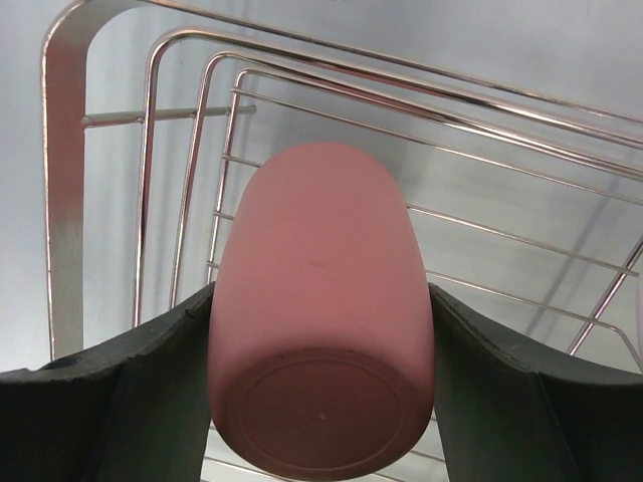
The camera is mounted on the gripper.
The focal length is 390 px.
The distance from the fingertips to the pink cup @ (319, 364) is 64 mm.
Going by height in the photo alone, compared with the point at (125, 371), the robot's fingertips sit higher.
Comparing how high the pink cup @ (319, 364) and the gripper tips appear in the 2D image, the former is lower.
